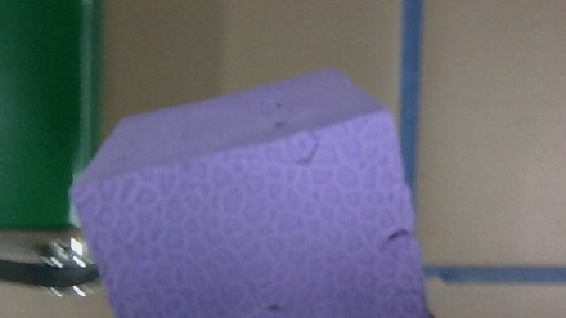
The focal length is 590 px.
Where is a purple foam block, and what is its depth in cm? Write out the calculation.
Position in the image: (248, 222)
Edge pixels: (108, 289), (413, 222)
Span in pixels = √((413 - 108)² + (289 - 222)²) = 312 px
Physical span ≈ 6.0 cm
Depth = focal length · physical span / span in pixels = 590 · 6.0 / 312 = 11.3 cm
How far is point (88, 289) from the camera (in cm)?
30.9
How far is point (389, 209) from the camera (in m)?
0.114
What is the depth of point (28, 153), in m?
0.268
